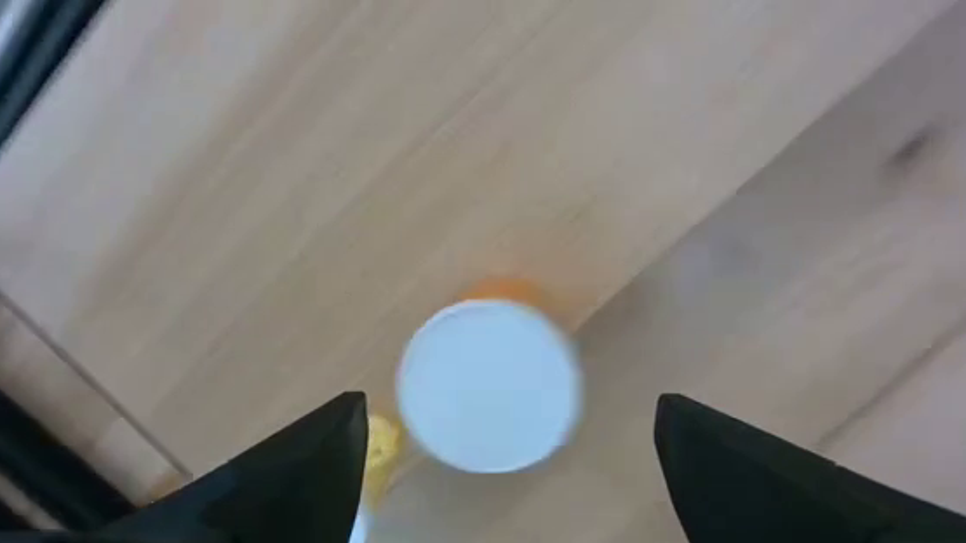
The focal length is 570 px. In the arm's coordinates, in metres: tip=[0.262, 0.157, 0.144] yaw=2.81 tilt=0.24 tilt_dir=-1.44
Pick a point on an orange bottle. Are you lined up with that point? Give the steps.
Orange bottle: at (488, 385)
Where the gripper would land: (518, 377)
Offset right in the picture ≈ -0.008 m
Offset up in the picture ≈ -0.003 m
Picture right, in the arm's axes = (cos(yaw), sin(yaw)) = (cos(2.81), sin(2.81)) = (-0.946, 0.326)
Picture up, in the arm's axes = (-sin(yaw), cos(yaw)) = (-0.326, -0.946)
Move = offset right × picture right + offset up × picture up = -0.008 × (-0.946, 0.326) + (-0.003) × (-0.326, -0.946) = (0.009, 0.000) m
New position = tip + move = (0.262, 0.157) + (0.009, 0.000) = (0.271, 0.157) m
Length of the move = √(0.009² + 0.000²) = 0.009 m
Lined up (within 0.02 m)? 0.009 < 0.02, so yes
